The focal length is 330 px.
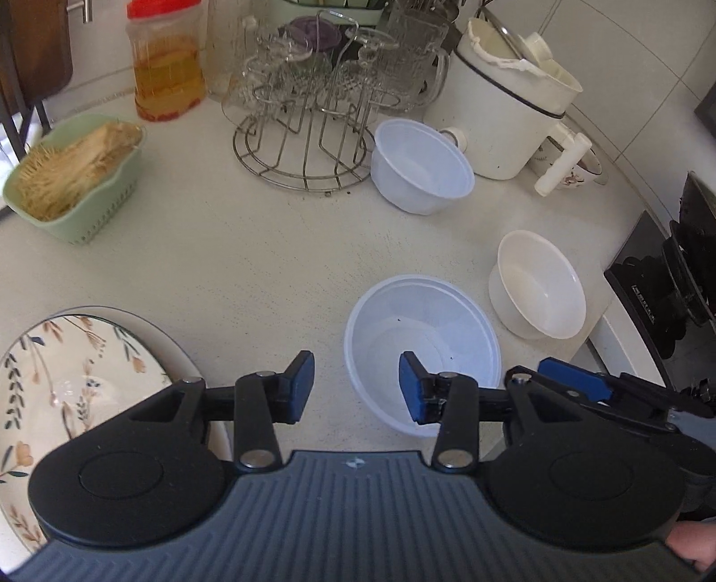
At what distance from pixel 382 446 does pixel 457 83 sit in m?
0.39

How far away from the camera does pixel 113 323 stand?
0.16 metres

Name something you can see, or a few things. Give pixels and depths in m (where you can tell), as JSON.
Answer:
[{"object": "translucent bowl", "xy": [423, 334], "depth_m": 0.276}, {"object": "wire glass rack", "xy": [304, 134]}, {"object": "pale countertop", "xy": [251, 251], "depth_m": 0.277}]

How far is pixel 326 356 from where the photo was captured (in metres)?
0.25

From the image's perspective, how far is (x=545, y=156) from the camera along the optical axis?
1.400ft

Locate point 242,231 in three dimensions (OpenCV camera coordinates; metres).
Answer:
(-0.101, -0.044, 0.284)

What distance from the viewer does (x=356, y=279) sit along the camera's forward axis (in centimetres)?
29.1

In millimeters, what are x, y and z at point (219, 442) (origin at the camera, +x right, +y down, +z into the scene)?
(-81, 95, 169)

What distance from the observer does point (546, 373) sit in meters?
0.19

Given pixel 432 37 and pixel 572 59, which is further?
pixel 572 59

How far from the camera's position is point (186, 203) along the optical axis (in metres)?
0.28

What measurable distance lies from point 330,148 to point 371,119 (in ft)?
0.33

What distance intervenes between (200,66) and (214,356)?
0.36 meters

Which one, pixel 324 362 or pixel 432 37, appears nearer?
pixel 324 362

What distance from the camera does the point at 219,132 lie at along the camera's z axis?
0.34m

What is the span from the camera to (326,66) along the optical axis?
0.31m

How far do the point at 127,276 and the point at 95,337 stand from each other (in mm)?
81
